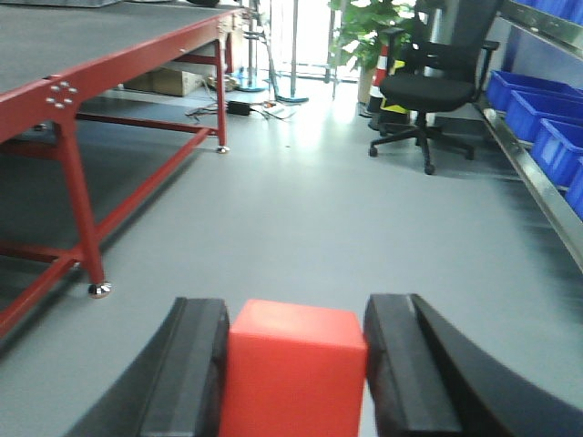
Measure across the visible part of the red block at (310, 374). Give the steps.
Physical size ≈ 3.0 cm
Opposite edges: (228, 367), (364, 380)
Apparent size = √((364 - 228)² + (380 - 367)²) = 137 px
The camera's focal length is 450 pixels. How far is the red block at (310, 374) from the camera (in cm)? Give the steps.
Distance = focal length × physical size / apparent size = 450 × 3.0 / 137 = 9.9 cm
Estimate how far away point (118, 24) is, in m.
2.013
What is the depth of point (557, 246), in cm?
195.4
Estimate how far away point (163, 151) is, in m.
2.702
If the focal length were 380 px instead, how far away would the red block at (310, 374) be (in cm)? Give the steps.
Distance = focal length × physical size / apparent size = 380 × 3.0 / 137 = 8.3 cm
